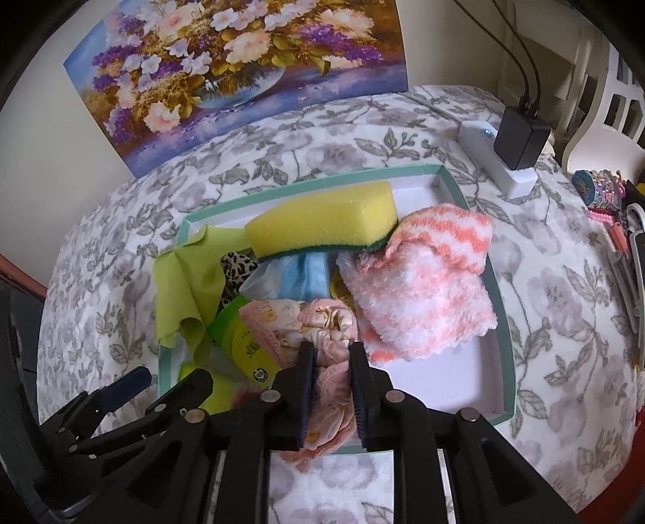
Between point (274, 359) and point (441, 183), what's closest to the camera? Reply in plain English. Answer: In the comparison between point (274, 359) and point (441, 183), the closer to the camera is point (274, 359).
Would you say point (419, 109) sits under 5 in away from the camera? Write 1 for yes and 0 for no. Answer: 0
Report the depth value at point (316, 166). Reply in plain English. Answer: Point (316, 166) appears at a camera distance of 10.9 in.
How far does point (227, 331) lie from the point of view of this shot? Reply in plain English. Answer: Point (227, 331) has a depth from the camera of 6.7 in.
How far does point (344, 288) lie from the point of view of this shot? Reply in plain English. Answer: From where the picture was taken, point (344, 288) is about 7.4 in away.
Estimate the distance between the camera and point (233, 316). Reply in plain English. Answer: The distance from the camera to point (233, 316) is 6.7 in.
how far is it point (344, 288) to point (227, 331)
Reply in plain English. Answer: The estimated distance from point (227, 331) to point (344, 288) is 3.7 in.
